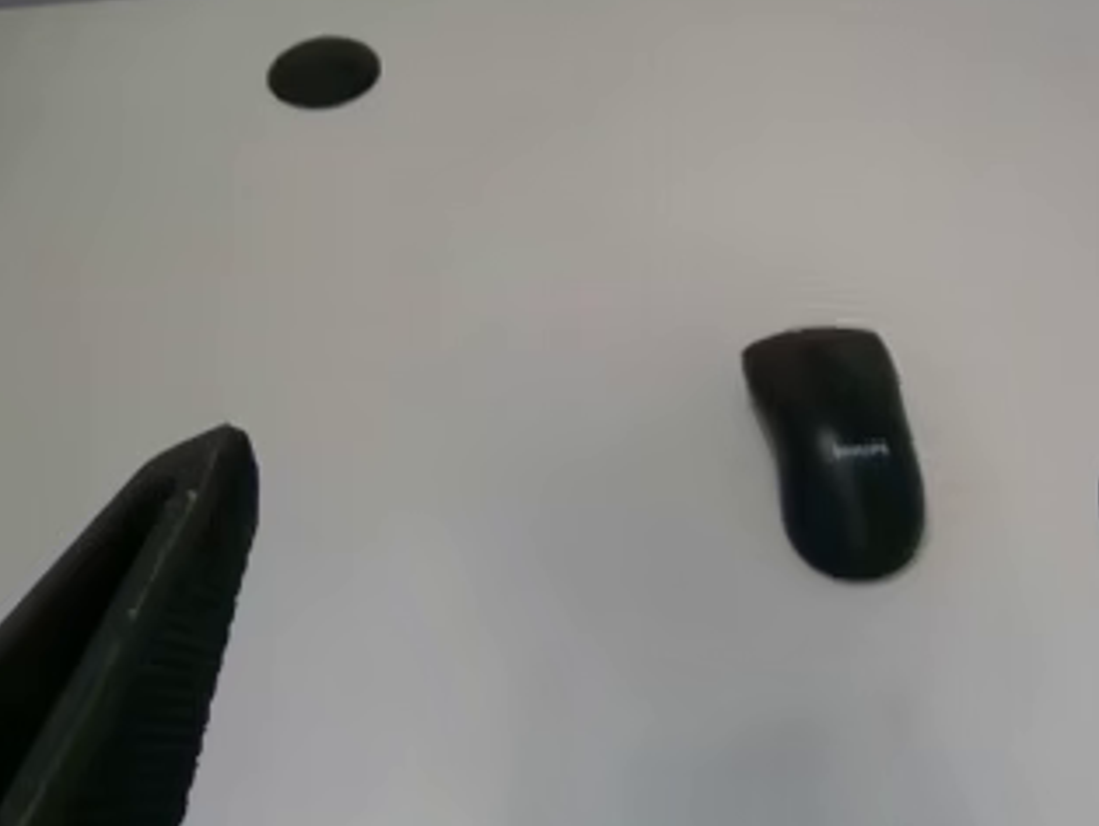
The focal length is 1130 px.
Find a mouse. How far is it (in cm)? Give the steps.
Position in the image: (817, 369)
Opposite edges: (808, 329), (875, 580)
Size in the image = √((875 - 808)² + (580 - 329)²) = 260 px
Real size ≈ 10.6 cm
Depth = focal length · real size / size in the image = 1130 · 10.6 / 260 = 46.1 cm
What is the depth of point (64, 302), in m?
0.511
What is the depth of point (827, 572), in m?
0.431
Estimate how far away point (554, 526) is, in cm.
44.6
